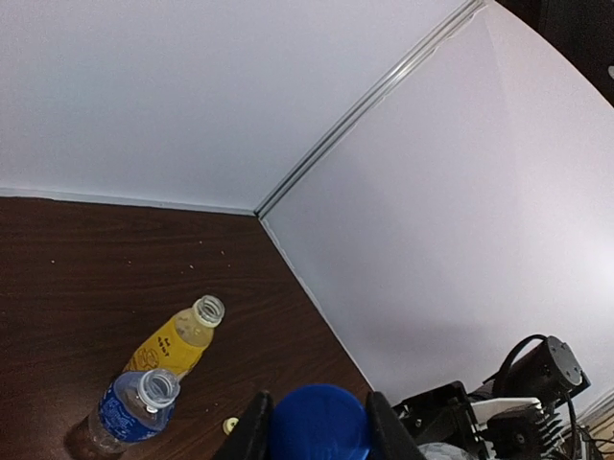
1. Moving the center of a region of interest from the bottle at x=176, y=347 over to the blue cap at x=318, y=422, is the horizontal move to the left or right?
right
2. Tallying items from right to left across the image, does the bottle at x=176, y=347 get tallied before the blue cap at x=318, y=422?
no
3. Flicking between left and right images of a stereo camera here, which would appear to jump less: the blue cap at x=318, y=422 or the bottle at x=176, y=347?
the bottle
